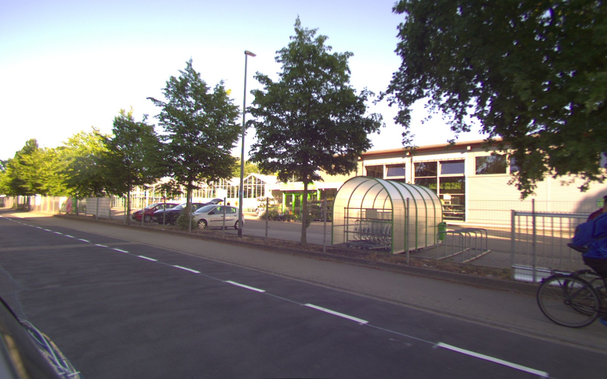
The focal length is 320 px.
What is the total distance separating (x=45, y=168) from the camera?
32.8 meters

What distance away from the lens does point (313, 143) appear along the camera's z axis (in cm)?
954

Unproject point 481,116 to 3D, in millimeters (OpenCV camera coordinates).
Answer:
(4895, -1876, 8433)

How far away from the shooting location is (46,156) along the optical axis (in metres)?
33.5

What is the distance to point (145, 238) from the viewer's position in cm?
1324

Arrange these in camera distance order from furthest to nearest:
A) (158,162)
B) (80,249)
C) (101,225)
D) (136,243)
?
1. (101,225)
2. (158,162)
3. (136,243)
4. (80,249)

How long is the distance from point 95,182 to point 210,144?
14997 millimetres

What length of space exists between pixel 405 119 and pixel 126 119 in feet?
61.6

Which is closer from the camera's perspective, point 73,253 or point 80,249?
point 73,253

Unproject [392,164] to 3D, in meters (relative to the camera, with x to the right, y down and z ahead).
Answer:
(9.03, -2.24, 30.39)

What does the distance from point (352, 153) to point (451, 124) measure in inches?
150

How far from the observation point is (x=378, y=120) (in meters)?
10.6

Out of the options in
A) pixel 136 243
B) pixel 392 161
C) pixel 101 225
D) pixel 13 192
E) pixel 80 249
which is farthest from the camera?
pixel 13 192

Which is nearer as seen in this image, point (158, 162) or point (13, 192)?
point (158, 162)

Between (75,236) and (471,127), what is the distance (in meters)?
15.7

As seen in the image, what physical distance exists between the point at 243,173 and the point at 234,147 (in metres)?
2.83

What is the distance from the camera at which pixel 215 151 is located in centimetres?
1413

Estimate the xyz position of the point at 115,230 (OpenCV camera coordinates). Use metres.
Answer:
(-10.05, 2.23, 17.28)

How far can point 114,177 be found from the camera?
1963 centimetres

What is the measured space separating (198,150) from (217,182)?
2082 millimetres

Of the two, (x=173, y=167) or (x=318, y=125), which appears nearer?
(x=318, y=125)

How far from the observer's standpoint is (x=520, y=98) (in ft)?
21.9

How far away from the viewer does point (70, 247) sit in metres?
10.4
